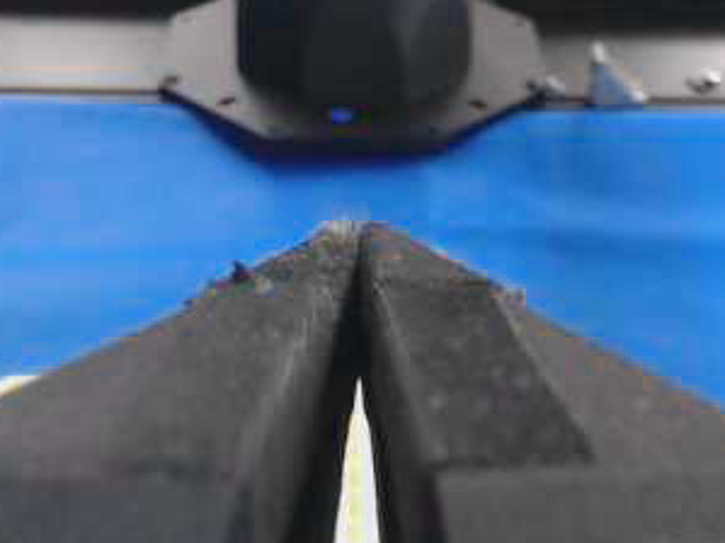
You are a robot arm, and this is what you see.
The point at x=391, y=69 lies at roughly 763 mm from the camera.
Measured from the camera, the point at x=655, y=241 is 716 mm away.
The Euclidean distance from the point at x=236, y=32 to the point at x=117, y=132 measures 85 mm.
From the point at x=655, y=241 to the point at x=714, y=238 it is 28 mm.
From the lens, the point at x=127, y=129 is about 784 mm away.
